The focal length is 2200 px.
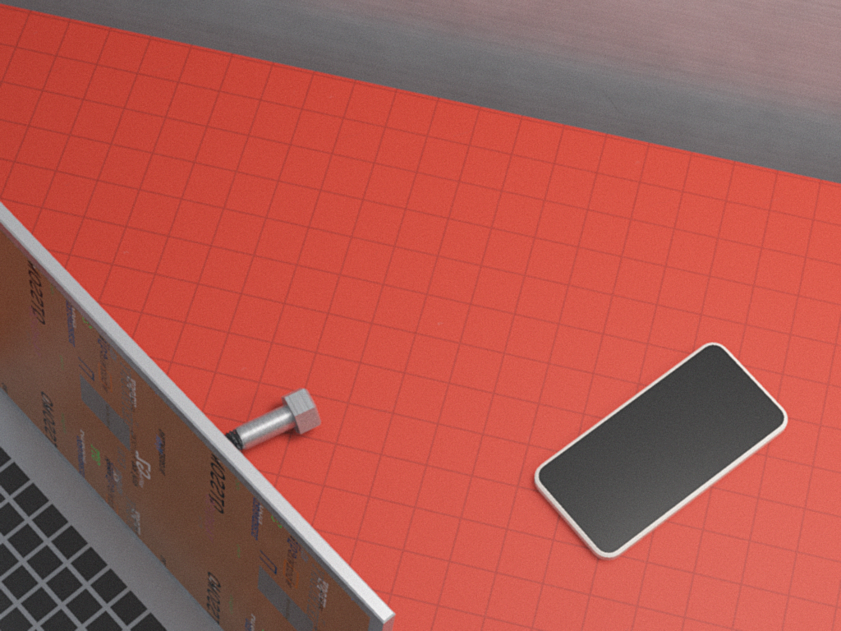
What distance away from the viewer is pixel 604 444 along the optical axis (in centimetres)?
137.1

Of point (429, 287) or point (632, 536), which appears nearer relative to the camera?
point (632, 536)

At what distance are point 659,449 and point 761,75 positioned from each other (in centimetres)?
27.1

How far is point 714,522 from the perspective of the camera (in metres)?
1.357

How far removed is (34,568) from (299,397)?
192 millimetres

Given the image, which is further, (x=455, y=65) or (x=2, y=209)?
(x=455, y=65)

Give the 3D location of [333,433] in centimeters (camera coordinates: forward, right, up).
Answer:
(138.4, -5.5, -7.4)

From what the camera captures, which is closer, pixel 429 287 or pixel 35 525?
pixel 35 525

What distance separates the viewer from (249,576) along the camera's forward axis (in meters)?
1.208

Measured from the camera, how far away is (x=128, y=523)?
132.9 cm

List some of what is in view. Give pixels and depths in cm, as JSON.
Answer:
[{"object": "phone", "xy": [659, 450], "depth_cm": 136.9}]

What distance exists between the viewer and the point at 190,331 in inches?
55.76

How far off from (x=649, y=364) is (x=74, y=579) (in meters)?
0.386

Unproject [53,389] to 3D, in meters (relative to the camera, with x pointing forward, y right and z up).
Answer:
(1.291, -0.215, -0.043)

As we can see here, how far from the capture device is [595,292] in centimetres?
143.0

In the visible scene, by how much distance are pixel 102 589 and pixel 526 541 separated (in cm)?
25.9

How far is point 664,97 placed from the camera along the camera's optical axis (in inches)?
59.54

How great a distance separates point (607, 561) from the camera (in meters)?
1.345
